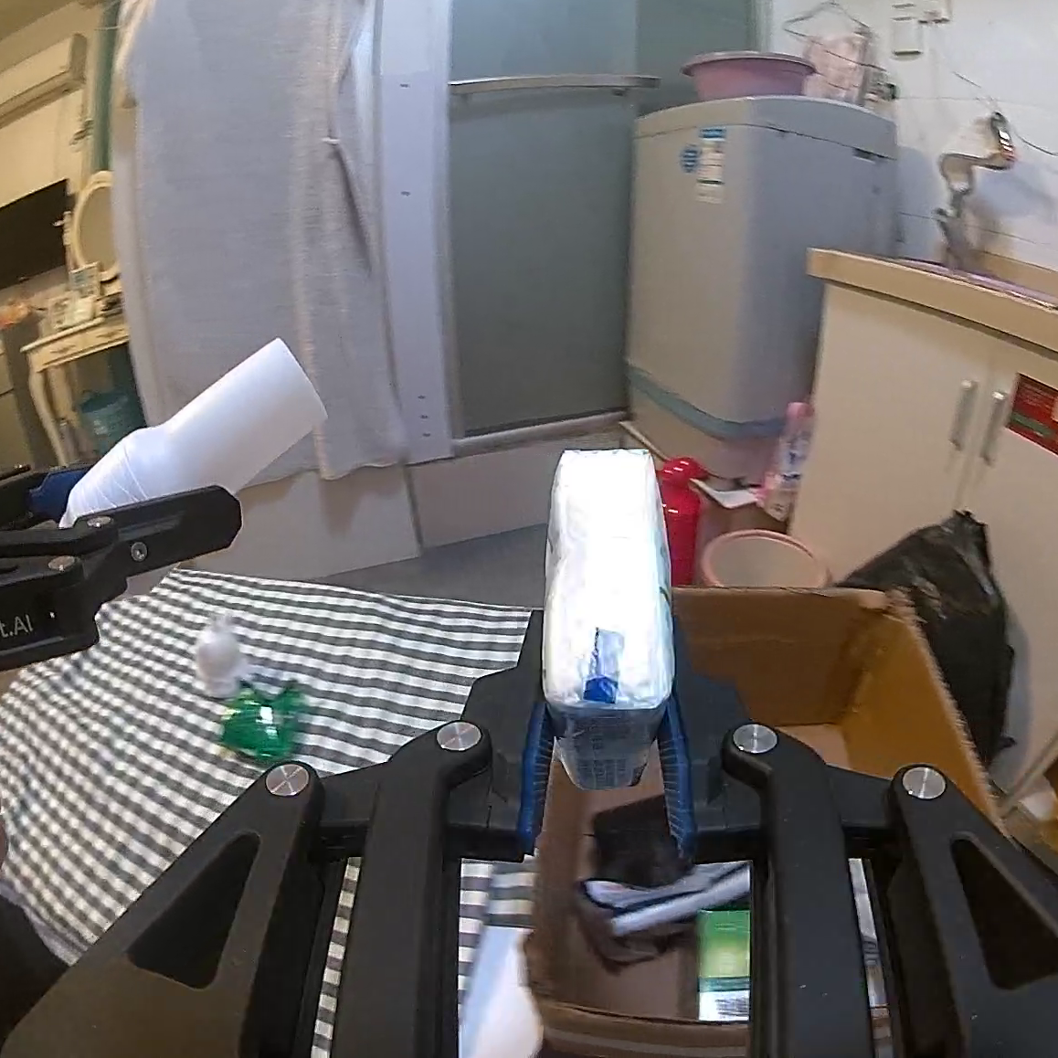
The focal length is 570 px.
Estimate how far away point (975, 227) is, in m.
0.92
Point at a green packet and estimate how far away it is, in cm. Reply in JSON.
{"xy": [724, 957], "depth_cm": 20.3}
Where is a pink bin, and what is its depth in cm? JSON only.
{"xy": [754, 561], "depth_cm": 109.3}
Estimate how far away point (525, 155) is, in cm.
113.9
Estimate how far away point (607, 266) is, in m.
1.33
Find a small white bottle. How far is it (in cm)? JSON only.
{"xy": [221, 654], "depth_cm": 37.0}
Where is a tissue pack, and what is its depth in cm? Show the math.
Location: (605, 582)
Edges: (544, 620), (671, 620)
Span in pixels = 671 - 544 = 127 px
Actual span: about 2.0 cm
Distance = focal length * actual span / span in pixels = 570 * 2.0 / 127 = 9.0 cm
